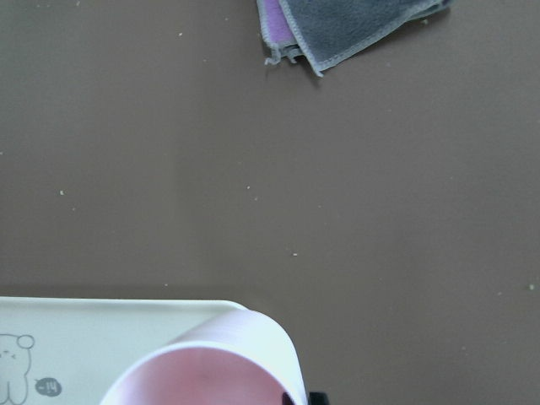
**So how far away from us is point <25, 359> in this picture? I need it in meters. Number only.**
0.342

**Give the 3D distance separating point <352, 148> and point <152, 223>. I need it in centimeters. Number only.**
16.8

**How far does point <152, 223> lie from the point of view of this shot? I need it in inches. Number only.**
12.5

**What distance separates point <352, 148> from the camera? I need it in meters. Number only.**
0.277

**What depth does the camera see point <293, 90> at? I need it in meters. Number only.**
0.290

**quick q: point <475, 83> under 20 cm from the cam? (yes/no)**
no

